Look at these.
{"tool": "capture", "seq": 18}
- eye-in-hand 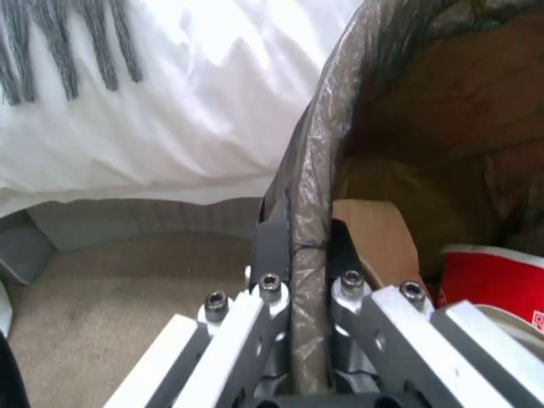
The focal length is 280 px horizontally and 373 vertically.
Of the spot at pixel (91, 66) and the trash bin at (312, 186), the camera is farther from the spot at pixel (91, 66).
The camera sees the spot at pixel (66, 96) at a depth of 37.0 centimetres.
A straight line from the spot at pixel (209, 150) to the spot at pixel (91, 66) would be 17.1 centimetres long.
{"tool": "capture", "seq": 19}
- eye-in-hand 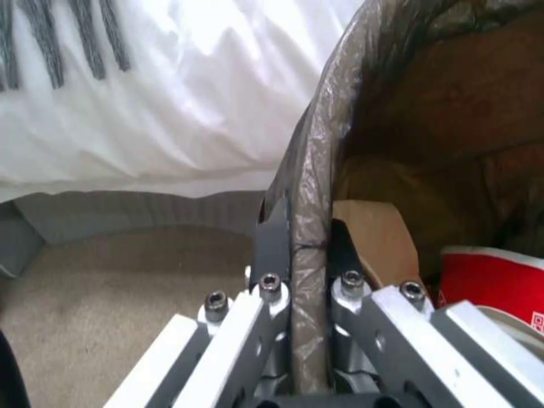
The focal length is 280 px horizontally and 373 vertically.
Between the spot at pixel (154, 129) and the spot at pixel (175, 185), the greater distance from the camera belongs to the spot at pixel (175, 185).
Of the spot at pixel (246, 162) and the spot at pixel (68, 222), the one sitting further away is the spot at pixel (68, 222).
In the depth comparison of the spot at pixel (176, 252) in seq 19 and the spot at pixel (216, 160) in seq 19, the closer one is the spot at pixel (216, 160) in seq 19.
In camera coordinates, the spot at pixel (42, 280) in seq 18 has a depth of 66.7 centimetres.
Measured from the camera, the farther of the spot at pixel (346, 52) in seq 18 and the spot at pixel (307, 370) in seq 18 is the spot at pixel (346, 52) in seq 18.
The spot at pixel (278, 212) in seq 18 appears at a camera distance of 12.9 centimetres.
